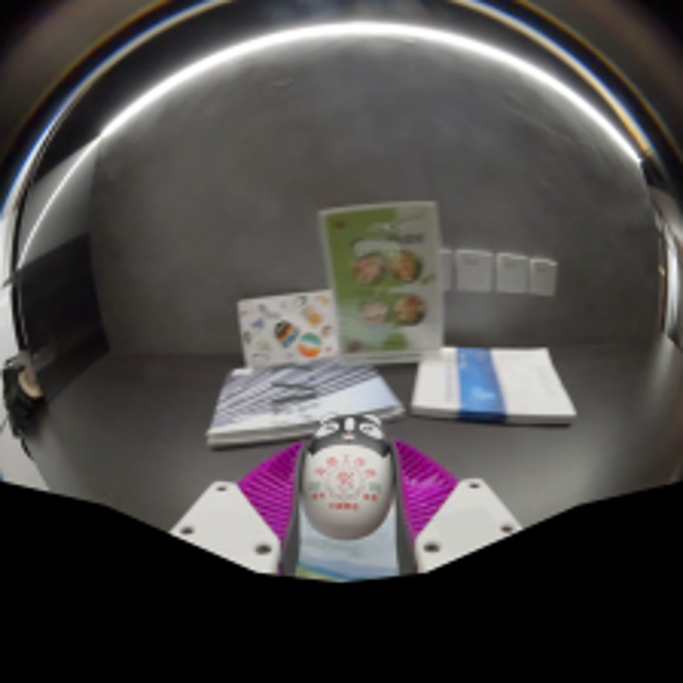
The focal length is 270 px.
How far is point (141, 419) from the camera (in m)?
0.400
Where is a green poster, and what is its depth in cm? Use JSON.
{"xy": [382, 260], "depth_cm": 47.0}
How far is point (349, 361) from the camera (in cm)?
55.8
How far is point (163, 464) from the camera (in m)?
0.302
